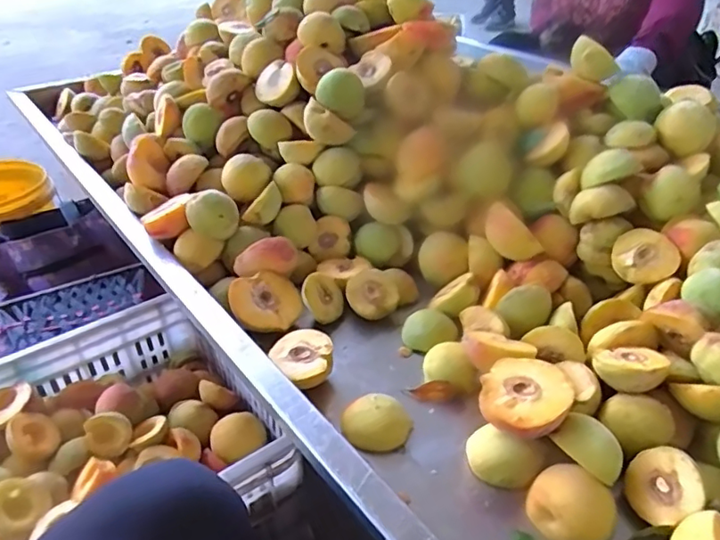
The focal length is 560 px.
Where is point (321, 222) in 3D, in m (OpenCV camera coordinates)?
(-0.049, -0.060, 0.704)

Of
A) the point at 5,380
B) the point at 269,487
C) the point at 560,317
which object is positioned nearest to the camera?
the point at 560,317

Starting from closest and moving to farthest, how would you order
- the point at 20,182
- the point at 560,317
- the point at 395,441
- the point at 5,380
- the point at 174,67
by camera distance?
the point at 395,441 → the point at 560,317 → the point at 5,380 → the point at 174,67 → the point at 20,182

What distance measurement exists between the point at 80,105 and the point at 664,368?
98.0 cm

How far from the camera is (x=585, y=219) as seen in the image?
0.605m

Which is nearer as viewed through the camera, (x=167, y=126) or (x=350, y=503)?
(x=350, y=503)

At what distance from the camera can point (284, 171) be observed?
0.711m

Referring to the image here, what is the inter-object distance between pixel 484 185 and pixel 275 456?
15.56 inches

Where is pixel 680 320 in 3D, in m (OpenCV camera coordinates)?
(0.279, 0.044, 0.483)

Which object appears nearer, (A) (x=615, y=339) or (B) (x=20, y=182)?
(A) (x=615, y=339)

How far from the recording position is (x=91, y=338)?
2.525 ft

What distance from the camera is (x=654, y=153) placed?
2.084 feet

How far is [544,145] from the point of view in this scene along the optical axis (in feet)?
2.142

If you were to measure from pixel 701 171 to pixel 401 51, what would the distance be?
37.7cm

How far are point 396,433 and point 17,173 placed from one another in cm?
109.7

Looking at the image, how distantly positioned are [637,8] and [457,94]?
90.8 centimetres

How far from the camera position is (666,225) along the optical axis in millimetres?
588

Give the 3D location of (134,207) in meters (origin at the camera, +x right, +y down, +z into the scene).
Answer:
(-0.296, -0.082, 0.728)

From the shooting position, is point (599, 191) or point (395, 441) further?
point (599, 191)

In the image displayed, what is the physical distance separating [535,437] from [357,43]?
56.6 cm

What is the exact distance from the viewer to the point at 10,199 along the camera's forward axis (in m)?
1.160

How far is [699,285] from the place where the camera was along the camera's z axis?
51.6 cm

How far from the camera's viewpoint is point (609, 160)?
59.7 centimetres
